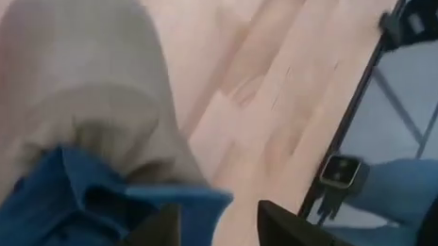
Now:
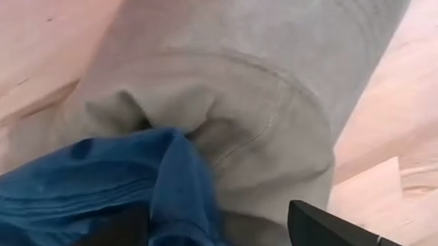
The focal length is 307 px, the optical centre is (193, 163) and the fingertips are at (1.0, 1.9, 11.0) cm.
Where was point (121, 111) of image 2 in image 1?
[28, 153]
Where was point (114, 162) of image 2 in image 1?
[41, 184]
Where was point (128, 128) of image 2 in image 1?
[37, 159]
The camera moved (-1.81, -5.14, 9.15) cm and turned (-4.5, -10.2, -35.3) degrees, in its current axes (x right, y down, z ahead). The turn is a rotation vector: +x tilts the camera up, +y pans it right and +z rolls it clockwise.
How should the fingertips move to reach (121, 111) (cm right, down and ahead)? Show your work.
Same point in image 1: (28, 153)
Lens distortion: small
Without the rotation = (28, 153) rotated by (4.5, 10.2, 35.3) degrees = (128, 58)
Shift in y = 58 - 111 = -53 px
Pixels from centre = 58 - 163 = -105 px
Depth = (focal length · move down - pixels from centre · move ahead) / shift = (307 · (-5.14) - (-105) · 9.15) / (-53) = (-1577.98 - (-960.75)) / (-53) = -617.23 / (-53) = 11.6 cm
Right of the camera = (x - centre x) · depth / focal length = (121 - 193) · 11.6 / 307 = -2.7 cm
Down from the camera = (y - centre y) · depth / focal length = (111 - 163) · 11.6 / 307 = -2.0 cm
From the fingertips = (right, down, depth) - fingertips = (-2.7, -2.0, 11.6) - (1.0, 1.9, 11.0) = (-3.7, -3.9, 0.6) cm
Between the fingers? no
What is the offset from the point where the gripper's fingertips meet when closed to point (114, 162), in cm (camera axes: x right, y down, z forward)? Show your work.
Same point in image 1: (41, 184)
Lens distortion: small
Without the rotation = (41, 184) rotated by (4.5, 10.2, 35.3) degrees = (122, 90)
Shift in y = 90 - 162 = -72 px
Pixels from centre = 90 - 163 = -73 px
Depth = (focal length · move down - pixels from centre · move ahead) / shift = (307 · (-5.14) - (-73) · 9.15) / (-72) = (-1577.98 - (-667.95)) / (-72) = -910.03 / (-72) = 12.6 cm
Right of the camera = (x - centre x) · depth / focal length = (114 - 193) · 12.6 / 307 = -3.2 cm
Down from the camera = (y - centre y) · depth / focal length = (162 - 163) · 12.6 / 307 = 0.0 cm
From the fingertips = (right, down, depth) - fingertips = (-3.2, 0.0, 12.6) - (1.0, 1.9, 11.0) = (-4.2, -1.9, 1.6) cm
Between the fingers? no
